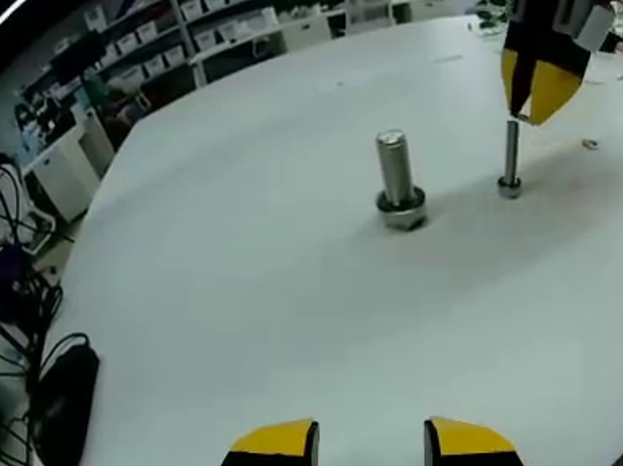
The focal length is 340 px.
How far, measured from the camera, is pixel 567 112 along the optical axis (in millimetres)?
318

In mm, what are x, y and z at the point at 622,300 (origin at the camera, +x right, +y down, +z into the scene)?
(184, 35, 138)

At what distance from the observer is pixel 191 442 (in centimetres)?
16.5

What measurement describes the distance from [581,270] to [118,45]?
6.155m

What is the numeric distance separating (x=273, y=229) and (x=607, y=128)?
0.394m

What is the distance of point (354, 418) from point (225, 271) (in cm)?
15.9

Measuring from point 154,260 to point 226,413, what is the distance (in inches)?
7.71

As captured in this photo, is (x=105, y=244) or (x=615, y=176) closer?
(x=615, y=176)

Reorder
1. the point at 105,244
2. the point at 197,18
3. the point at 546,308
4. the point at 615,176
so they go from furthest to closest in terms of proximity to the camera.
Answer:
1. the point at 197,18
2. the point at 105,244
3. the point at 615,176
4. the point at 546,308

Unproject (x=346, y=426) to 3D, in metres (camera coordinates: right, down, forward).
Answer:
(0.015, 0.096, 0.149)

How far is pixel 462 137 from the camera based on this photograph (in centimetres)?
32.0

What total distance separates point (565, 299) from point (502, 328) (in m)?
0.047

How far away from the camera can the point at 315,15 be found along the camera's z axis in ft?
9.223

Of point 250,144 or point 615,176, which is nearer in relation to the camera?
point 615,176

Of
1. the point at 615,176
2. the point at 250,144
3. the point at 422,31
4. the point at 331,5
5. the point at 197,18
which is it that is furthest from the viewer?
the point at 197,18

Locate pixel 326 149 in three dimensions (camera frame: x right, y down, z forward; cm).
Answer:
(1.5, -9.4, 37.4)

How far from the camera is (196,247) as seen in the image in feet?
1.015

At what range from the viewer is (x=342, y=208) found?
0.281m

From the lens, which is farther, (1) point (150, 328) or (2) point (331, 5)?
(2) point (331, 5)

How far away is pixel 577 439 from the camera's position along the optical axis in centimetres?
9.9

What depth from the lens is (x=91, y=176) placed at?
9.742 feet

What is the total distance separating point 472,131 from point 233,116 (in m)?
0.428

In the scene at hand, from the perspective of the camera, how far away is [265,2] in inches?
173.91
